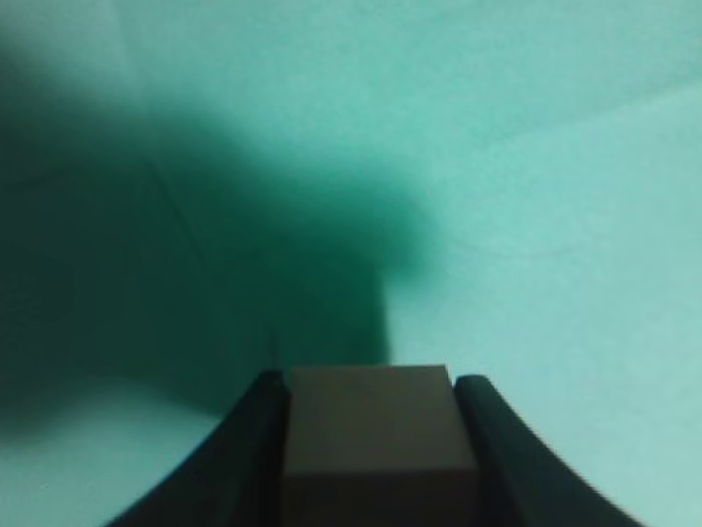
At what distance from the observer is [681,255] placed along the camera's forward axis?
0.487 feet

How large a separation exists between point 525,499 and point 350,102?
0.289 feet

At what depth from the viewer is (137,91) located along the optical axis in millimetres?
134

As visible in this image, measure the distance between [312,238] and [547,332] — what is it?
60mm

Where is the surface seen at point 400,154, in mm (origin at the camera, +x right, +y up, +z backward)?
(11, 24, -139)

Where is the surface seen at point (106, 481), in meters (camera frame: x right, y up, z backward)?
(-0.055, -0.049, -0.149)

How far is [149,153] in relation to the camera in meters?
0.14

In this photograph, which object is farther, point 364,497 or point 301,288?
point 301,288

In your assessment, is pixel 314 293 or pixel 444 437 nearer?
pixel 444 437

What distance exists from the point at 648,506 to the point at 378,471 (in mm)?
100

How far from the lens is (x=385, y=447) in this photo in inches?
3.97

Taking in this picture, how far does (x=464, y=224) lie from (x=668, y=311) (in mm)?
55

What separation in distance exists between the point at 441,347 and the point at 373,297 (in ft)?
0.07

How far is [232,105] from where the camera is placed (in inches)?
5.31

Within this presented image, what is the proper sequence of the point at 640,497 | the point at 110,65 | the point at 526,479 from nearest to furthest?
1. the point at 526,479
2. the point at 110,65
3. the point at 640,497

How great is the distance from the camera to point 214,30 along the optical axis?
13.2 cm

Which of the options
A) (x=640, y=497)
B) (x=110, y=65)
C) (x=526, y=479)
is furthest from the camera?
(x=640, y=497)

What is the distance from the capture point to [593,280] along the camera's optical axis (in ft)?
0.48

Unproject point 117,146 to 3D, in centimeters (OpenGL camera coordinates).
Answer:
(-4.9, 2.5, -13.5)

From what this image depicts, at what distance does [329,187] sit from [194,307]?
40 mm

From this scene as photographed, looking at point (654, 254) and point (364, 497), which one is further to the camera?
point (654, 254)

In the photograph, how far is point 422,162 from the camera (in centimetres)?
14.0

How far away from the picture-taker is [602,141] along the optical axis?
0.14 metres
